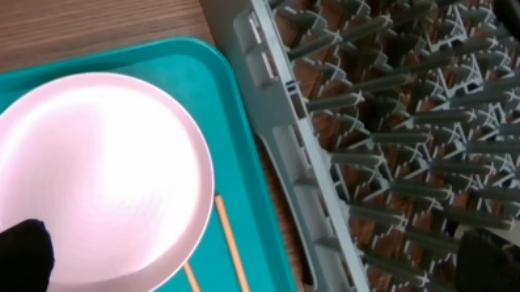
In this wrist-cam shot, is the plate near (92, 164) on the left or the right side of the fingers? left
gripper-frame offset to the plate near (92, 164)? left by 0.135 m, down by 0.136 m and forward by 0.219 m
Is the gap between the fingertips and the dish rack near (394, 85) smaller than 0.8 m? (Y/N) Y
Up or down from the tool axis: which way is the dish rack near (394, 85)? down
